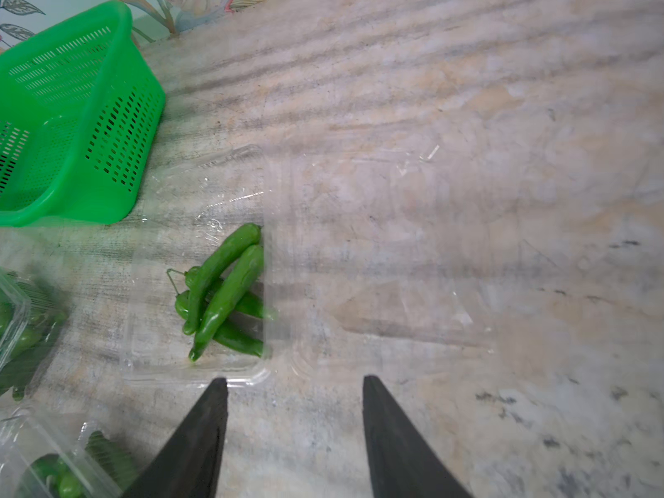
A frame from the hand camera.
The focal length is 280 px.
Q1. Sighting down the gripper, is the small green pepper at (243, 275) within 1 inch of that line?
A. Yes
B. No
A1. B.

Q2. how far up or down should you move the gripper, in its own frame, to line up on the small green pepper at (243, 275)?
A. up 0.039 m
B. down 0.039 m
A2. B.

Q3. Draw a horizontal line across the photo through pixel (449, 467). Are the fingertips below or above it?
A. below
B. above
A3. B.

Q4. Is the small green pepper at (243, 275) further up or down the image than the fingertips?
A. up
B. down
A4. A.

